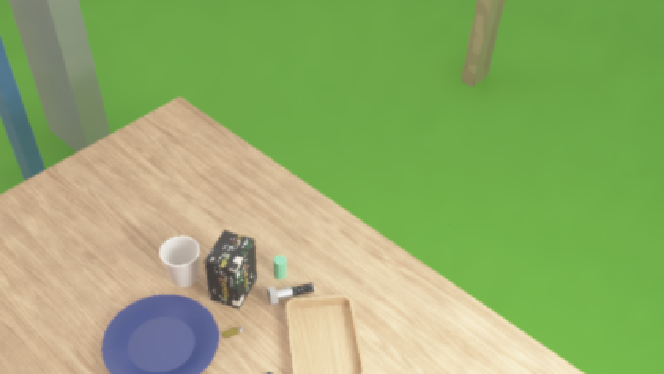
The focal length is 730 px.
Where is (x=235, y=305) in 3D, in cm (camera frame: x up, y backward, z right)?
(-22.1, -133.4, -18.1)

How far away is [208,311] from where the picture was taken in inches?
51.78

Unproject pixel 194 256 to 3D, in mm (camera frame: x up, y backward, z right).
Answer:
(-135, -1380, -265)

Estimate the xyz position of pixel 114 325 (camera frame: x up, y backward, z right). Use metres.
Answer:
(-0.252, -1.285, -0.396)

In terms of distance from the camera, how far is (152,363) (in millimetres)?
1242

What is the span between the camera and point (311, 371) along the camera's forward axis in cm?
124.7

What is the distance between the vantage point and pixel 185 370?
48.39 inches

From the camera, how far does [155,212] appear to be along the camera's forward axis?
1.516 m

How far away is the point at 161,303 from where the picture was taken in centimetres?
132.8

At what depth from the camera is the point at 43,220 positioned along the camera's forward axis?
148.7 cm

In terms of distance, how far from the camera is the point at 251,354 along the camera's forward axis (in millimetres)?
1271

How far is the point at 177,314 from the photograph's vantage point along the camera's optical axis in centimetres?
131.8
